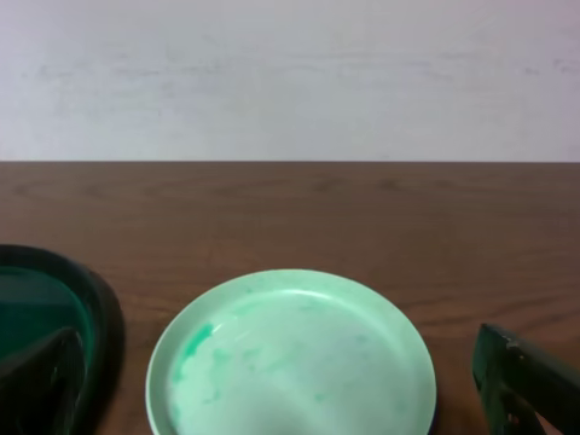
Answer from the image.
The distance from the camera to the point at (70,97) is 58 centimeters.
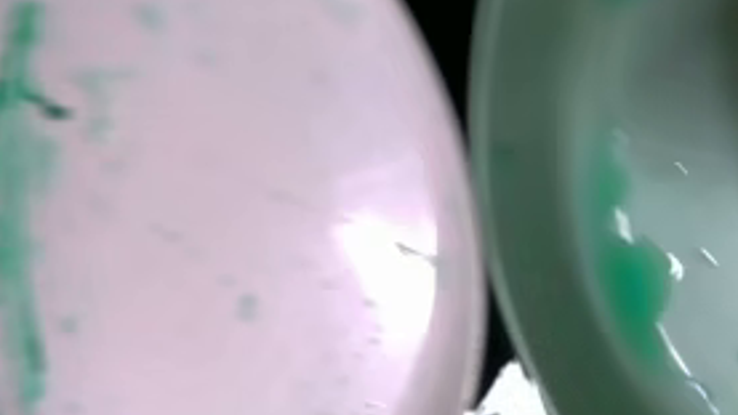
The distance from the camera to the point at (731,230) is 13 centimeters.
